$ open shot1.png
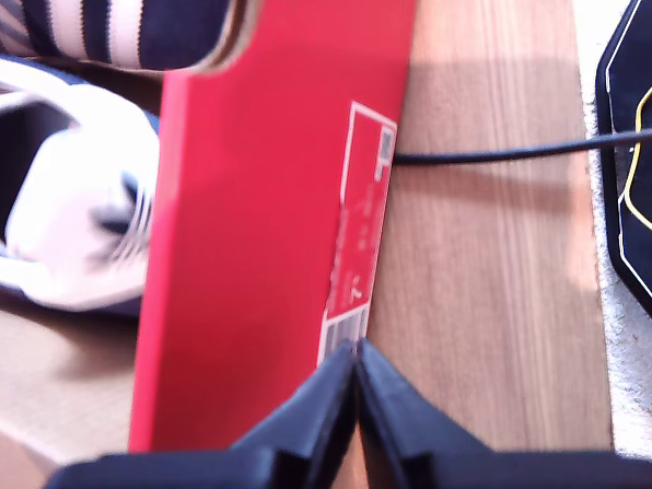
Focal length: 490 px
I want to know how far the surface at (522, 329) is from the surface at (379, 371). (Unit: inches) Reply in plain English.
A string stretched from the surface at (522, 329) to the surface at (379, 371) would measure 3.6 inches.
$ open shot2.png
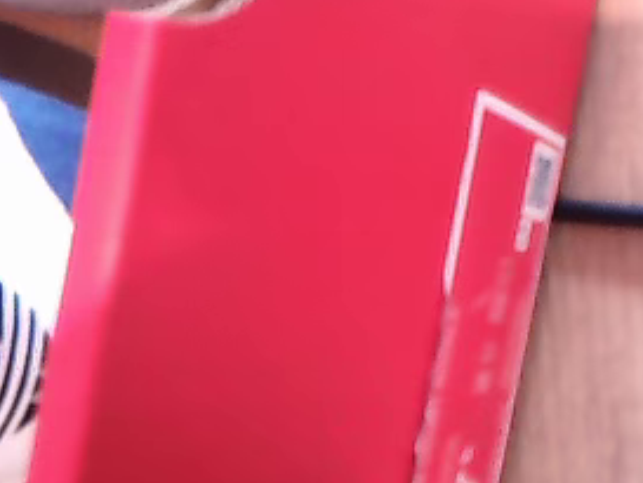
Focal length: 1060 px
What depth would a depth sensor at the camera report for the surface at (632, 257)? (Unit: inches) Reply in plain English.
Relative to the camera, the surface at (632, 257) sits at a depth of 7.6 inches.
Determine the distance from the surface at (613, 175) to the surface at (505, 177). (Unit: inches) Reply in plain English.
The actual distance between the surface at (613, 175) and the surface at (505, 177) is close to 1.3 inches.
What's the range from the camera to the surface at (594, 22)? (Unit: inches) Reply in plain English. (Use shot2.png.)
The camera sees the surface at (594, 22) at a depth of 7.9 inches.
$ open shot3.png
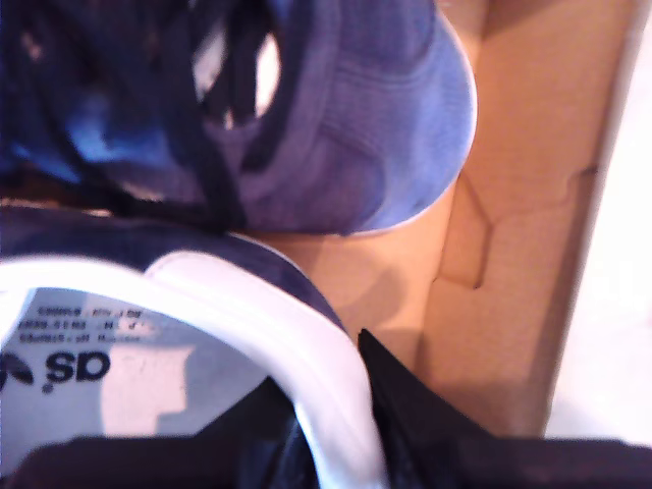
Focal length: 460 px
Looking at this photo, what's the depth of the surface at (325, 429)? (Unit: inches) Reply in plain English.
Relative to the camera, the surface at (325, 429) sits at a depth of 3.2 inches.
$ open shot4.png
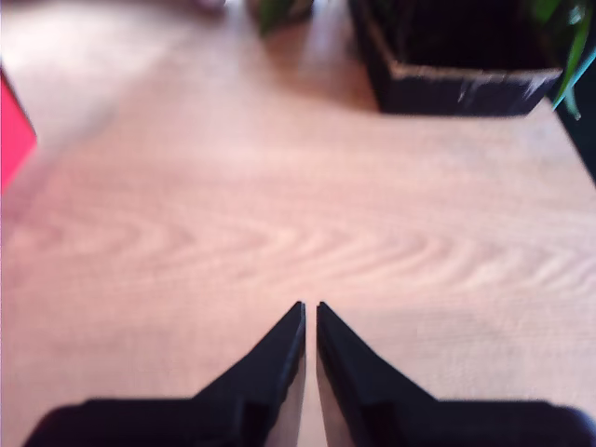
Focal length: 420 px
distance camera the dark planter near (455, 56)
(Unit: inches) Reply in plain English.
From the lens, the dark planter near (455, 56) is about 13.3 inches away.
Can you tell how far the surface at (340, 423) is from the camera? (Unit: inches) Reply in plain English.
The camera is separated from the surface at (340, 423) by 3.5 inches.
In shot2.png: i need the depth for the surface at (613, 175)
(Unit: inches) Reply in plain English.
The camera's distance to the surface at (613, 175) comes out to 7.7 inches.
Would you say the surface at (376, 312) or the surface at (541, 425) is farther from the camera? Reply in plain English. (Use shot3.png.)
Checking the surface at (376, 312) against the surface at (541, 425), the farther from the camera turns out to be the surface at (376, 312).
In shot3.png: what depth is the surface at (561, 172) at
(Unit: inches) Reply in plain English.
The surface at (561, 172) appears at a camera distance of 5.8 inches.
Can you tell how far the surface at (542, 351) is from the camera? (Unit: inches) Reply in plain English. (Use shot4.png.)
The image puts the surface at (542, 351) at a depth of 8.5 inches.
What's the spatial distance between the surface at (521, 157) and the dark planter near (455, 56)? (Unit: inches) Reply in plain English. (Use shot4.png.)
Measured point to point, the surface at (521, 157) and the dark planter near (455, 56) are 4.0 inches apart.
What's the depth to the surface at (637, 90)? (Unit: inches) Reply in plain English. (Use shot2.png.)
Measured from the camera, the surface at (637, 90) is 7.7 inches away.
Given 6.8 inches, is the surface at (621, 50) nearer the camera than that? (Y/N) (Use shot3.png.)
Y
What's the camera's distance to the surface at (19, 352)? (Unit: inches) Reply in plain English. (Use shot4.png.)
The depth at the surface at (19, 352) is 7.5 inches.
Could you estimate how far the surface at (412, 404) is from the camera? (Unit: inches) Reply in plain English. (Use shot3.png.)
From where the picture was taken, the surface at (412, 404) is about 3.5 inches away.
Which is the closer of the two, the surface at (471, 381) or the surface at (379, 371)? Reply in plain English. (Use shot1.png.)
Of the surface at (471, 381) and the surface at (379, 371), nearest the camera position is the surface at (379, 371).
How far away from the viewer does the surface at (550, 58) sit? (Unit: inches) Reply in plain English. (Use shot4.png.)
Relative to the camera, the surface at (550, 58) sits at a depth of 11.3 inches.
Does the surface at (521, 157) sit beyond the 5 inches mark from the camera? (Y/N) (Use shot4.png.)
Y
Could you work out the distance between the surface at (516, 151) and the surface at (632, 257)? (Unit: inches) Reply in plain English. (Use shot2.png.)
The distance separating the surface at (516, 151) and the surface at (632, 257) is roughly 1.4 inches.
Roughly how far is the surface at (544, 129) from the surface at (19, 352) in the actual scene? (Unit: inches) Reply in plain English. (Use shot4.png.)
A straight line from the surface at (544, 129) to the surface at (19, 352) would be 13.8 inches long.
